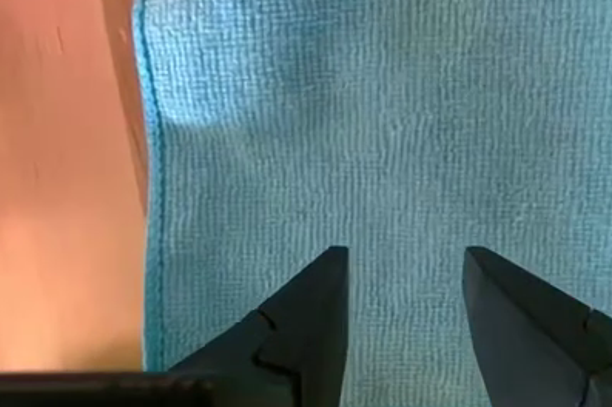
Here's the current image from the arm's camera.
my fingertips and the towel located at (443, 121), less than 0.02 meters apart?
no
